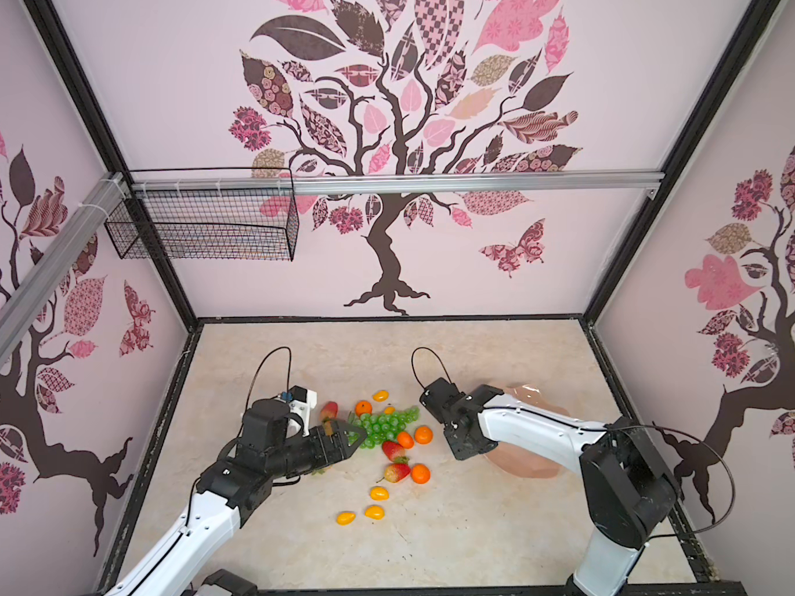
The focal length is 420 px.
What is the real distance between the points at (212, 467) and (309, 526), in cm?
34.9
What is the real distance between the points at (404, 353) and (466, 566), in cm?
54.9
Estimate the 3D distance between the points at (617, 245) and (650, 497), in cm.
82.8
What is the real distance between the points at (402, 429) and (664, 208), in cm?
79.2
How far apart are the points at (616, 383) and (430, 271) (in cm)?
59.6
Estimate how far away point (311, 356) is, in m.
1.155
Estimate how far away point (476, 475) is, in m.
0.934
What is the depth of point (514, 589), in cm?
78.4
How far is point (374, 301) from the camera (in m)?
1.231
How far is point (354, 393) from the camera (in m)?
1.072
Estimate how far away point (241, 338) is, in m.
1.201
